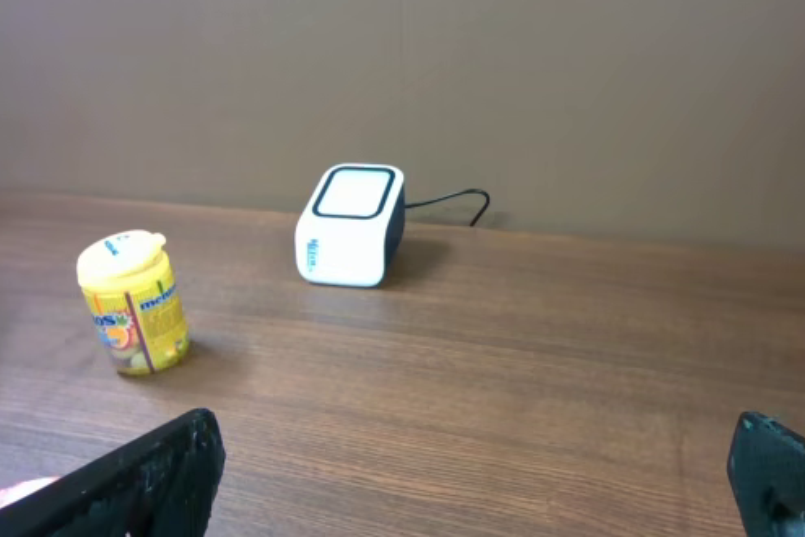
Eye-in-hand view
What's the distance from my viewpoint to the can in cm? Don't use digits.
thirty-six centimetres
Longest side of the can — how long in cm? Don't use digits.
eleven centimetres
